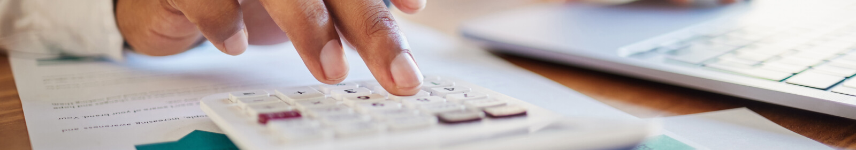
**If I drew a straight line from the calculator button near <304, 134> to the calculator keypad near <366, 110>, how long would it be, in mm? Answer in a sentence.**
The calculator keypad near <366, 110> lies at a distance from the calculator button near <304, 134> of about 33 millimeters.

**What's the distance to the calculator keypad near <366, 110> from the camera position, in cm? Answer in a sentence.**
The range from the camera to the calculator keypad near <366, 110> is 21.3 centimeters.

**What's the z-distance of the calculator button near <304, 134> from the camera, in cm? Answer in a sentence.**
The distance between the lens and the calculator button near <304, 134> is 18.4 centimeters.

